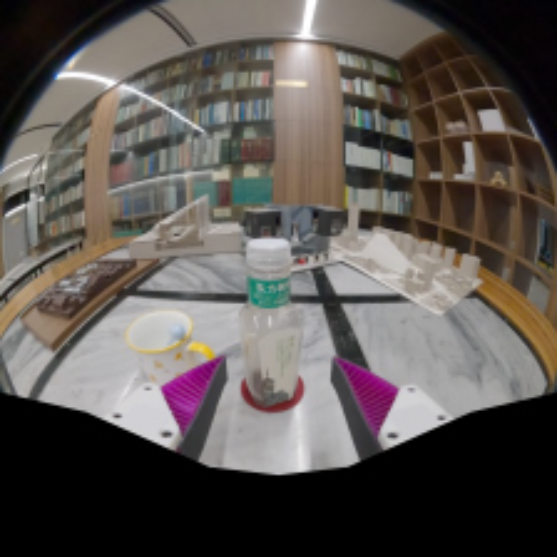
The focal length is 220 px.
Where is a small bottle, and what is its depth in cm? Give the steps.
Position in the image: (269, 326)
Edges: (242, 323), (299, 323)
Apparent span = 299 - 242 = 57 px
Real span ≈ 5.4 cm
Depth = focal length · real span / apparent span = 220 · 5.4 / 57 = 20.8 cm
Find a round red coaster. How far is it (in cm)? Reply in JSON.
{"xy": [282, 406], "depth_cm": 25.1}
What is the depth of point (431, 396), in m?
0.229
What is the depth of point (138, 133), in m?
1.800
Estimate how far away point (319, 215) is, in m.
0.717
